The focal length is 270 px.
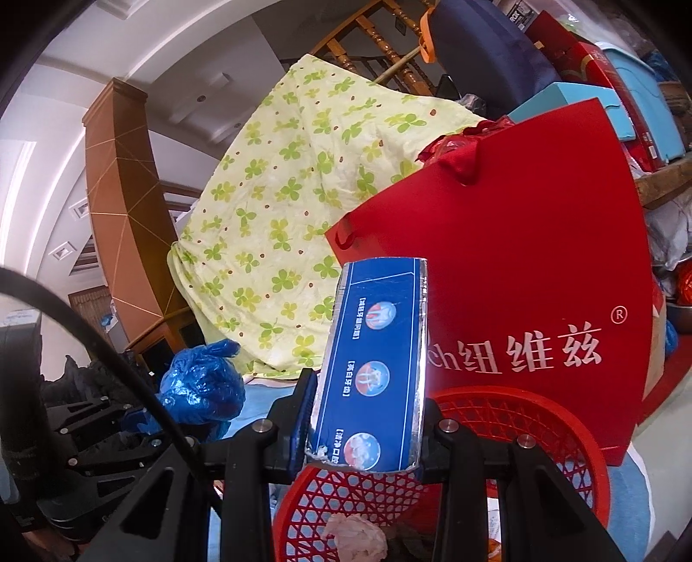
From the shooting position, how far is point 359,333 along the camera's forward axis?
0.332ft

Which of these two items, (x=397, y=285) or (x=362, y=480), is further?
(x=362, y=480)

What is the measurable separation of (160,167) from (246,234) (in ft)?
8.390

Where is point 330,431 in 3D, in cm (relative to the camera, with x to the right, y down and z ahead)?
(-0.7, 4.2, 8.2)

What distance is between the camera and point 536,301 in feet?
0.477

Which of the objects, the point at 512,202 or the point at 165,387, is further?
the point at 165,387

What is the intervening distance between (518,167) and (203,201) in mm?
1390

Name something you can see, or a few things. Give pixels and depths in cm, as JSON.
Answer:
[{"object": "flattened blue carton", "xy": [376, 363], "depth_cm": 9.2}]

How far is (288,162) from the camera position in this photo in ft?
3.363

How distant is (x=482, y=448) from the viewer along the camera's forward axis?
6.9 centimetres

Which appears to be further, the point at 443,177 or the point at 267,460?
the point at 443,177

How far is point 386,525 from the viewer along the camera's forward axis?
0.722 feet

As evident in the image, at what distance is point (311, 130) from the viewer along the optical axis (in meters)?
0.838

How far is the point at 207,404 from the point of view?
15.0 centimetres

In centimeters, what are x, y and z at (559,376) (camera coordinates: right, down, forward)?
(16.1, 5.6, 15.3)

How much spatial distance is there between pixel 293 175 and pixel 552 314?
1.120 meters

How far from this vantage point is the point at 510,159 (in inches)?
4.43

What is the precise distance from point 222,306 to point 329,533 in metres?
1.109
